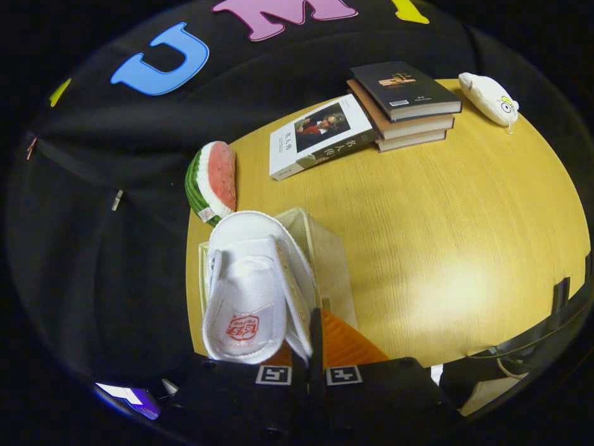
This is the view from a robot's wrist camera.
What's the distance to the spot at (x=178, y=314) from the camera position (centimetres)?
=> About 75.8 cm.
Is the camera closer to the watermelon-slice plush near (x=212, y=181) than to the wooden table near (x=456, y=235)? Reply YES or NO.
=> NO
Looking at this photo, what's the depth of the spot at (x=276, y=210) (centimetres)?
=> Maybe 49.3 cm.
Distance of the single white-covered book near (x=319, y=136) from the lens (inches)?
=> I'd estimate 16.7 in.
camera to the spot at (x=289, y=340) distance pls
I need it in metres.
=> I'd estimate 0.092 m.
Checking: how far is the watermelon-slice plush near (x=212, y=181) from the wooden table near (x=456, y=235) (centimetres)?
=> My estimate is 55.2 cm.
